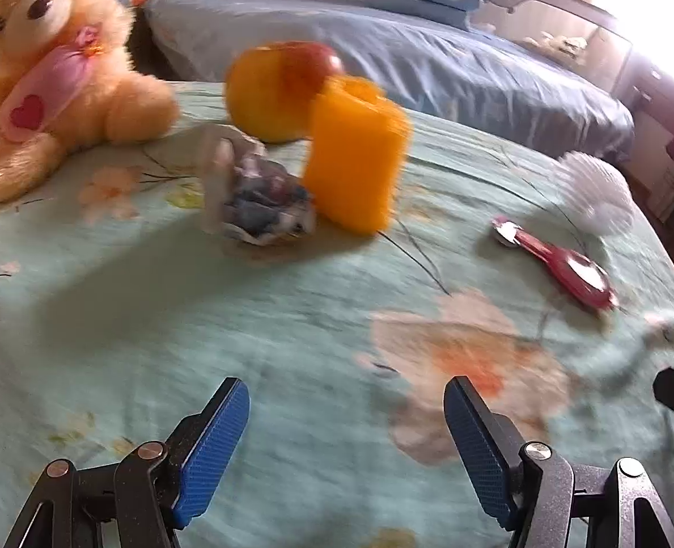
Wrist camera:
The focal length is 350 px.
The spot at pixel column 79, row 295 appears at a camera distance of 0.143 m.
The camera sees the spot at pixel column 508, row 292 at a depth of 0.186 m.
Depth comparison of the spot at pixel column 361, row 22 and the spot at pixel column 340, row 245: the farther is the spot at pixel column 361, row 22.
